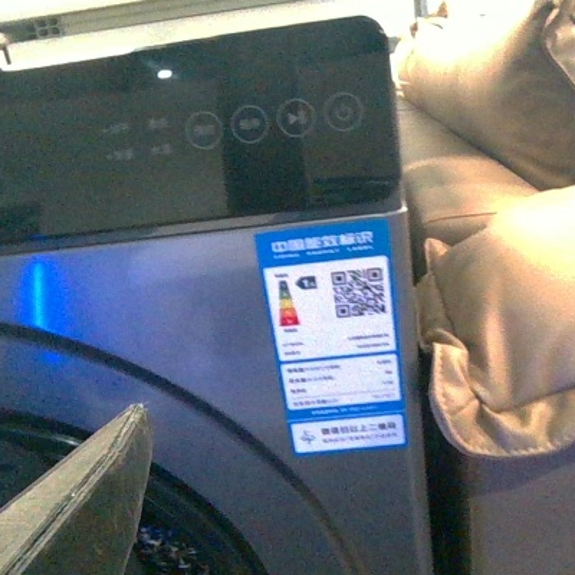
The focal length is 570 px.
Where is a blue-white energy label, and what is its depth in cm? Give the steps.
Location: (335, 339)
Edges: (274, 346), (399, 331)
Apparent span = √((399 − 274)² + (346 − 331)²) = 126 px
Real span ≈ 6.8 cm
Distance from the camera = focal length × real span / apparent span = 570 × 6.8 / 126 = 30.8 cm
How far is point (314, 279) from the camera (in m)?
0.298
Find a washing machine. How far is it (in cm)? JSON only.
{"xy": [150, 325], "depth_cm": 31.0}
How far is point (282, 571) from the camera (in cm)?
37.7
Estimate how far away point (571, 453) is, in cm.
36.5
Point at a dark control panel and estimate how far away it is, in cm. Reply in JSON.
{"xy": [121, 124], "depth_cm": 27.4}
